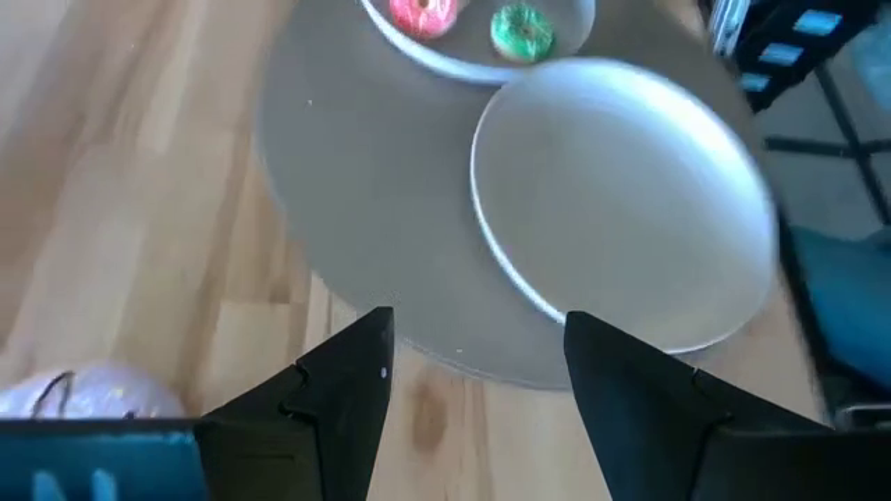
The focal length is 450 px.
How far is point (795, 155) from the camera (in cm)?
190.0
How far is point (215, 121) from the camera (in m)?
0.28
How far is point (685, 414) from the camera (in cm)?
6.4
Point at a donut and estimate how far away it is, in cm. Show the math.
Location: (521, 27)
Edge pixels: (490, 34), (553, 34)
Size in the image = 553 - 490 = 63 px
Real size ≈ 4.9 cm
Distance = focal length · real size / size in the image = 450 · 4.9 / 63 = 35.0 cm
